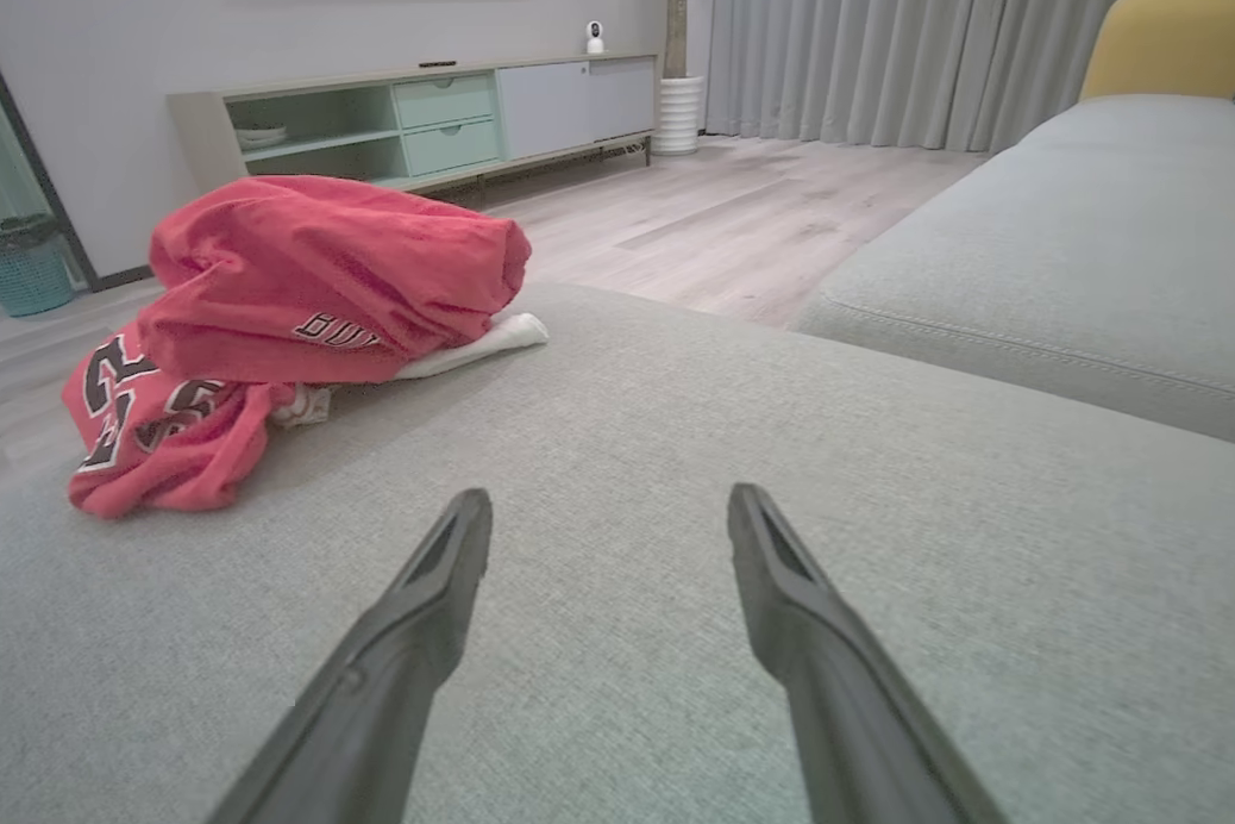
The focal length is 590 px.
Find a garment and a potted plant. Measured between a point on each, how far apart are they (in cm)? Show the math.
Garment: at (332, 275), depth: about 28.3 cm
Potted plant: at (676, 141), depth: about 319.4 cm
Offset across the image: about 174.1 cm
Depth offset = 319.4 - 28.3 = 291.1 cm
Straight-line distance = sqrt(offset across the image^2 + depth offset^2) = sqrt(174.1^2 + 291.1^2) = 339.2 cm
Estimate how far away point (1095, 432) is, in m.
0.271
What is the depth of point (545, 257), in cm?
179.6
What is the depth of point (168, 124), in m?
1.774
